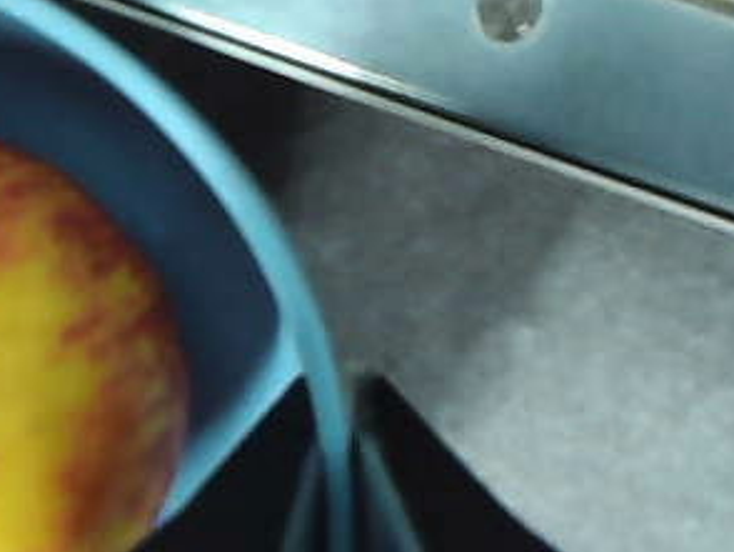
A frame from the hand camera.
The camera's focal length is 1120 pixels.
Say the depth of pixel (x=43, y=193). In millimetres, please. 129 mm
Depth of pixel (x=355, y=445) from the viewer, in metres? 0.114 m
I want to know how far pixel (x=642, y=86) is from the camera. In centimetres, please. 10.7 cm
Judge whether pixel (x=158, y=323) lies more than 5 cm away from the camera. Yes
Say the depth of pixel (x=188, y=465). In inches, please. 6.1 in
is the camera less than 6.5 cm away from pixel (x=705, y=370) No
